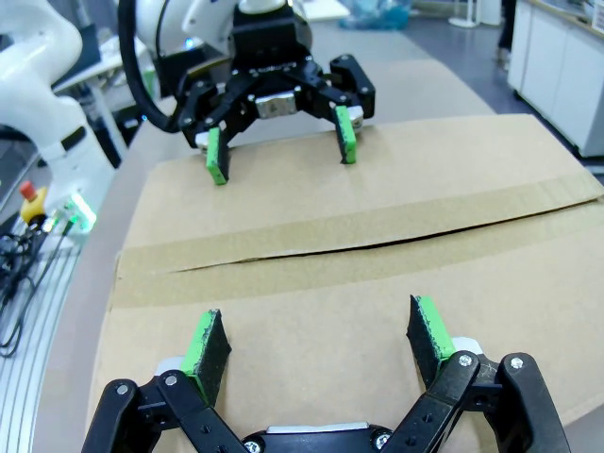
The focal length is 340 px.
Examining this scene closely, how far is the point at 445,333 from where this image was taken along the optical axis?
0.349 feet

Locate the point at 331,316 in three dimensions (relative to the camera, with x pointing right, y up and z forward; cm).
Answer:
(1.3, -3.7, 15.1)

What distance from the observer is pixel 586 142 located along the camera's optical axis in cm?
154.6

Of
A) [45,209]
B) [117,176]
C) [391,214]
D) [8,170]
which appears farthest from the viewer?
[8,170]

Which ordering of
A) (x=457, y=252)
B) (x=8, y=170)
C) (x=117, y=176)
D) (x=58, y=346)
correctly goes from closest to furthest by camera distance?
(x=457, y=252) → (x=58, y=346) → (x=117, y=176) → (x=8, y=170)

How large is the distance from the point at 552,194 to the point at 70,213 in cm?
70.9

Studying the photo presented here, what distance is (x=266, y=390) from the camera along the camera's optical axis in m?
0.13

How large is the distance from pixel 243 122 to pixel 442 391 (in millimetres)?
242

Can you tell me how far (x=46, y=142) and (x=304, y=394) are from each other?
1.933 ft

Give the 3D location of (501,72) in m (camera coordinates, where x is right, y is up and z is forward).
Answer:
(1.800, 1.475, 2.525)

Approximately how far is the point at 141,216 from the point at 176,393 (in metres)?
0.17

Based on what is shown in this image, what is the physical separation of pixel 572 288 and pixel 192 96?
0.950 ft

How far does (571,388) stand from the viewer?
0.10 metres

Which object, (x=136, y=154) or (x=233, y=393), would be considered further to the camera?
(x=136, y=154)

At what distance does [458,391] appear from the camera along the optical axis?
79mm

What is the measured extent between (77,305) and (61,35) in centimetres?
45.3

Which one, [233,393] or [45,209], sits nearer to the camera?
[233,393]

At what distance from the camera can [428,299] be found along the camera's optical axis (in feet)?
0.41

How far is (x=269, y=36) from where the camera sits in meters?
0.23

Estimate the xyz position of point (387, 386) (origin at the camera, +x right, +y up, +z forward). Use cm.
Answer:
(3.4, -6.0, 12.6)

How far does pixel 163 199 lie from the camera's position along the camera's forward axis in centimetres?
23.5

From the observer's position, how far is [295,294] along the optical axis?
0.16m
